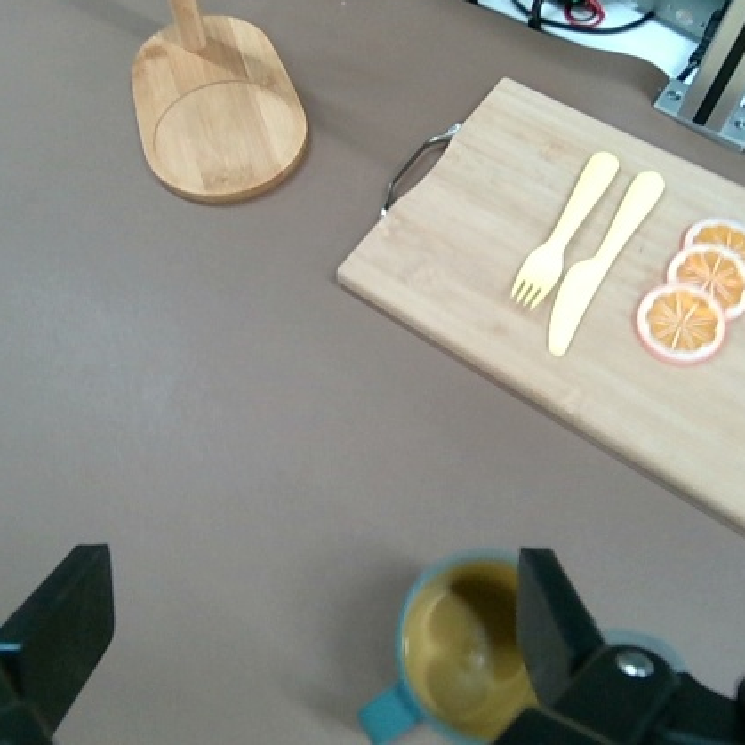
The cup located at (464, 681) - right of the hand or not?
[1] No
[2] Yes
[2] Yes
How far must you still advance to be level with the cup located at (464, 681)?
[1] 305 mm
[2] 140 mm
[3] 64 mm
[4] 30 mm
[2] 140 mm
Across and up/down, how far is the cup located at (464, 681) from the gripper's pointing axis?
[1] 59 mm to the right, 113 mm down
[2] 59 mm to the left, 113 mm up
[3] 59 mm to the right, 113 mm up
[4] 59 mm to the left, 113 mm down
[1] 59 mm to the right, 113 mm down
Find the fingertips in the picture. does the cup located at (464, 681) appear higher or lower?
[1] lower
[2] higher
[1] lower
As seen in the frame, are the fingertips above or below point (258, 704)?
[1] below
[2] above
[2] above
